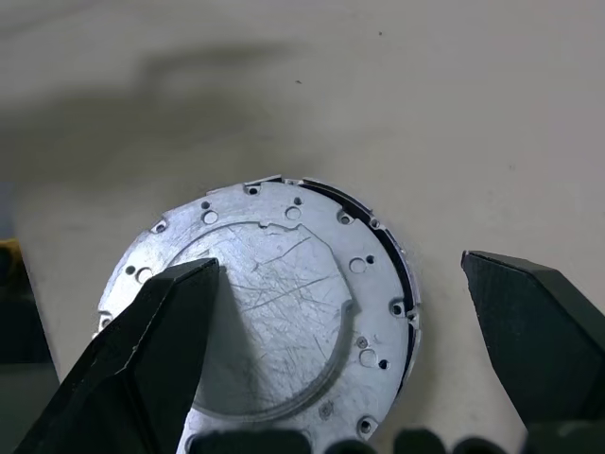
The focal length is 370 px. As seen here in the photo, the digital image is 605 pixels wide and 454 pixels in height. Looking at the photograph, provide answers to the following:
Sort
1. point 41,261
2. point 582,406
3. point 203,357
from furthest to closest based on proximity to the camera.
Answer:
point 41,261 > point 203,357 > point 582,406

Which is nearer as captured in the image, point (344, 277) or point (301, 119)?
point (344, 277)

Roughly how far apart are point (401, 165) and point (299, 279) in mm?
98

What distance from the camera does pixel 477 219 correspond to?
0.159m

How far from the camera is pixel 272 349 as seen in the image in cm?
9.2

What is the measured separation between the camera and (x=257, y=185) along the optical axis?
11.2 cm

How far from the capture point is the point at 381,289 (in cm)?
9.7

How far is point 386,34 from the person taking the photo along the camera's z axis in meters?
0.208

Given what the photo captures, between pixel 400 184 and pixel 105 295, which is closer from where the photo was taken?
pixel 105 295

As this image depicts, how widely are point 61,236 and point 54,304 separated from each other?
0.103 feet

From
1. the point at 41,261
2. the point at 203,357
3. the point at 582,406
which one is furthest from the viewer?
the point at 41,261

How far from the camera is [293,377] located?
0.089m

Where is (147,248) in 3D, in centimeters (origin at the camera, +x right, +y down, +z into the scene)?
(-4.3, 0.6, 10.7)

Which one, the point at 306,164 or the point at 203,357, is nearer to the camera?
the point at 203,357

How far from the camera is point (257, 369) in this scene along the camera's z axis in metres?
0.091

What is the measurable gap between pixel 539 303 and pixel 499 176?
0.371 ft

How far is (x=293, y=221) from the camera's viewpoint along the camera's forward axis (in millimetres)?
105

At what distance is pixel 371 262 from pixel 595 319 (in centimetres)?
5.0

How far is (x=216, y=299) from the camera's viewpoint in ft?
0.329

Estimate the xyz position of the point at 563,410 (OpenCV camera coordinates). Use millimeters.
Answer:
(46, 32, 64)

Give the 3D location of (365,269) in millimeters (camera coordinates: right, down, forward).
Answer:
(19, 11, 100)

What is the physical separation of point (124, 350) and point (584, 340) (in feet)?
0.249

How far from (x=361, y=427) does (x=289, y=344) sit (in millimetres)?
25
